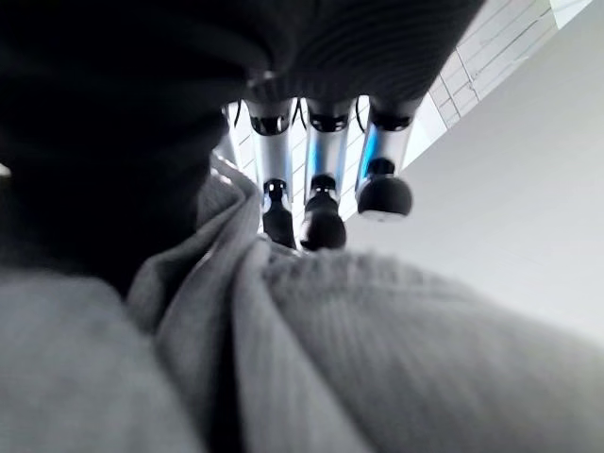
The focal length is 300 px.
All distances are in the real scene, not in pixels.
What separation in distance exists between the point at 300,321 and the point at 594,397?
0.052 metres

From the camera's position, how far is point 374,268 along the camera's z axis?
0.072m

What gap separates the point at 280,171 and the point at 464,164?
0.651 meters

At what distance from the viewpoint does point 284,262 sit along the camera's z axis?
0.073 meters

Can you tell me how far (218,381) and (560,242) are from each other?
0.625 m

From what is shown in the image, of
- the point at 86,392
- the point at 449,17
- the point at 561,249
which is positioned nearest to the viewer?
the point at 86,392

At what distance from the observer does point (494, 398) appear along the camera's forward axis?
0.050 meters

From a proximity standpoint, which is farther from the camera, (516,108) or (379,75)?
(516,108)

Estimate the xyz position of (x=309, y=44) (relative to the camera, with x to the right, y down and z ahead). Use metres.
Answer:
(0.005, -0.043, 0.066)

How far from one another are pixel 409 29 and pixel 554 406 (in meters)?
0.076

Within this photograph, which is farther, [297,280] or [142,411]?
[297,280]

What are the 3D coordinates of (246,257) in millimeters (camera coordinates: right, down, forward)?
(-10, 4, 74)

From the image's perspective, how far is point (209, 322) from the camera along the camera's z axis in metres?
0.059

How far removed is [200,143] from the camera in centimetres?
6.5

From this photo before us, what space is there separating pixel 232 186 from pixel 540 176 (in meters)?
0.653

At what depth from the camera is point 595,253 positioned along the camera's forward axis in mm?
446

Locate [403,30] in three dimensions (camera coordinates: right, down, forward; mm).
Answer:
(25, -45, 64)

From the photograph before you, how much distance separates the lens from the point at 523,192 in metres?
0.549

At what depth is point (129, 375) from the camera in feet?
0.154

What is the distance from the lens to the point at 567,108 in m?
0.563

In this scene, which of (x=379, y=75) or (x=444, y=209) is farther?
(x=444, y=209)

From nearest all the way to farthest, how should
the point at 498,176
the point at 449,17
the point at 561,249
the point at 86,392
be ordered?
1. the point at 86,392
2. the point at 449,17
3. the point at 561,249
4. the point at 498,176
